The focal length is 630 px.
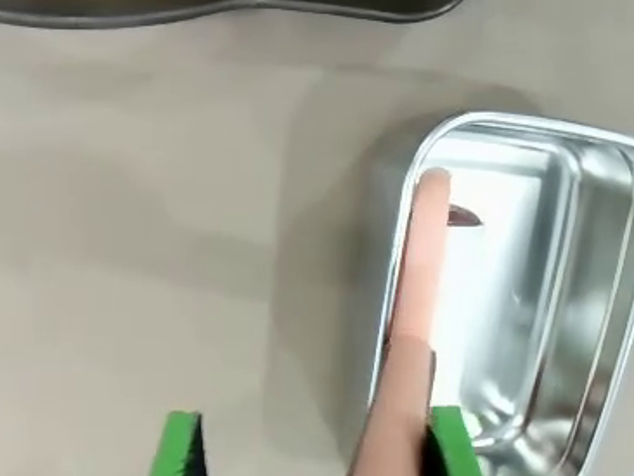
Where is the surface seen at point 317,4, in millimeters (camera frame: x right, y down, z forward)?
(0, -82, 210)

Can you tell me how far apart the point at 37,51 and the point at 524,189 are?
21.9 centimetres

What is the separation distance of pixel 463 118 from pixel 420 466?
0.12 meters

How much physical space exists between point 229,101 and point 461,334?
0.511ft

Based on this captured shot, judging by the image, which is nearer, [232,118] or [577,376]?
[232,118]

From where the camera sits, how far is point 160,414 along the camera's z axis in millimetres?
266

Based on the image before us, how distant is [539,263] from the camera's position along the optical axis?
299mm

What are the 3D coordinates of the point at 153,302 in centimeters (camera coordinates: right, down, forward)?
(-6.7, 2.6, 25.1)

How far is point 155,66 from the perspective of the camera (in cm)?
22.7

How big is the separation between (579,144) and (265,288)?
0.15m

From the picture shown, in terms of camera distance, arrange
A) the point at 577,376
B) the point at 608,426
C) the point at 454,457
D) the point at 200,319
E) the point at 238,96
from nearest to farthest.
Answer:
1. the point at 454,457
2. the point at 238,96
3. the point at 200,319
4. the point at 577,376
5. the point at 608,426

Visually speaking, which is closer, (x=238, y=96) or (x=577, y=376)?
(x=238, y=96)

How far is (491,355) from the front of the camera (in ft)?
1.01

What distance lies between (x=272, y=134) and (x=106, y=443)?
0.15 meters

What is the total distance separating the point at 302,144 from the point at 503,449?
192 mm

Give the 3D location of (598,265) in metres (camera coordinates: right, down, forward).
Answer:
(0.133, 0.012, 0.278)

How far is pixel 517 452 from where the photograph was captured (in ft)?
1.01

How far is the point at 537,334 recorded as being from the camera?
1.007ft

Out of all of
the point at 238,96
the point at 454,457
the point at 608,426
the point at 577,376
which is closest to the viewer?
the point at 454,457

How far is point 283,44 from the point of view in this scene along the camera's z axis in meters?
0.24

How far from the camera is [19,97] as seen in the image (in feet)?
0.70

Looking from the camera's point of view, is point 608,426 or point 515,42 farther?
point 608,426

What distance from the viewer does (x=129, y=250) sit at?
243mm
